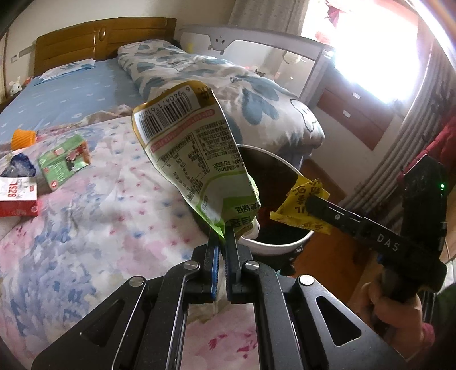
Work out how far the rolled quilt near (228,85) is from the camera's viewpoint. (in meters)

0.466 m

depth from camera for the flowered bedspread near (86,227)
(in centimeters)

15.8 cm

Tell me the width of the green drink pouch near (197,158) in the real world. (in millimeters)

43 mm

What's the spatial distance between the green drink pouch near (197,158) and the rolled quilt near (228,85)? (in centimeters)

47.3 cm

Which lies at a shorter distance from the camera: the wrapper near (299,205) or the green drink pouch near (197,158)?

the green drink pouch

